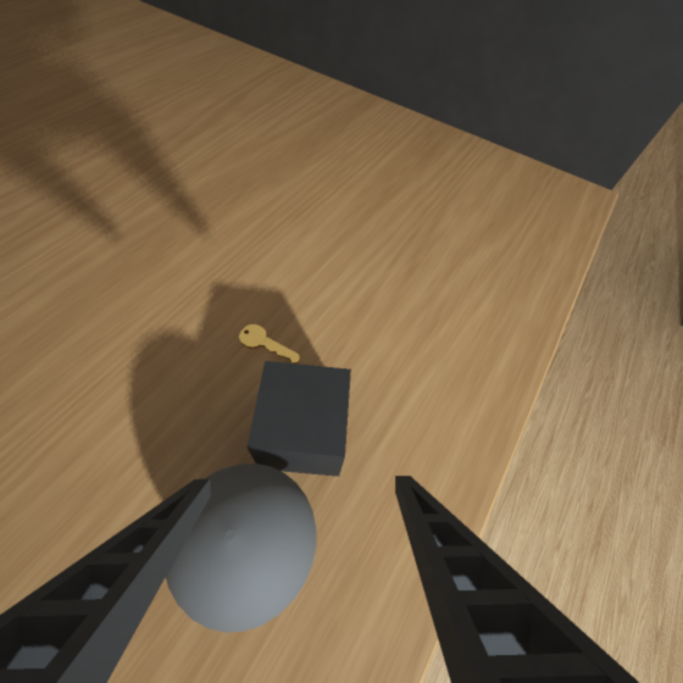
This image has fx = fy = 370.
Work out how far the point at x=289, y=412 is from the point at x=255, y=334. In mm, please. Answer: roughly 99 mm
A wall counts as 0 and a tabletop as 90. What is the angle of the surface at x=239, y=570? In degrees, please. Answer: roughly 67 deg
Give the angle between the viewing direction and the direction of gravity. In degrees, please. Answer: roughly 31 deg
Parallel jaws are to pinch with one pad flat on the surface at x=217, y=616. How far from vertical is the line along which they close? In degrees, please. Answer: roughly 54 deg
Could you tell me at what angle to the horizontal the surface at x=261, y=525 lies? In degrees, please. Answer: roughly 23 deg
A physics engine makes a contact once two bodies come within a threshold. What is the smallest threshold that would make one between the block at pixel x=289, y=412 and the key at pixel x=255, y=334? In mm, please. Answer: roughly 25 mm
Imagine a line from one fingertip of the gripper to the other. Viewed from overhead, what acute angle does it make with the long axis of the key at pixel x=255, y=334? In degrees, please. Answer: roughly 30 deg
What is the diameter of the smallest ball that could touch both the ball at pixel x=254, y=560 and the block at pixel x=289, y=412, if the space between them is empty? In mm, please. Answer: roughly 5 mm
